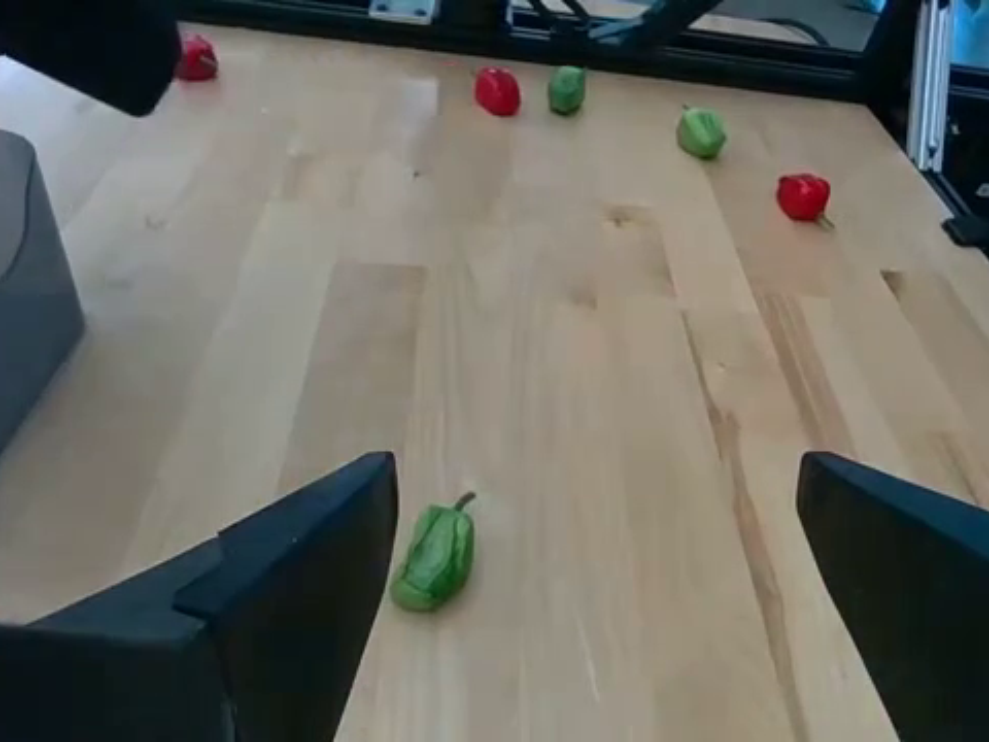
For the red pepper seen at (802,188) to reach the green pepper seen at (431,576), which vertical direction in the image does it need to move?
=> down
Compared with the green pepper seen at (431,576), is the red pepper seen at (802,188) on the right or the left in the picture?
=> right
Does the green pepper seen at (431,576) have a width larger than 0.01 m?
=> yes
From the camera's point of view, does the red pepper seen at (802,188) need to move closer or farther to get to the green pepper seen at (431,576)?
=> closer
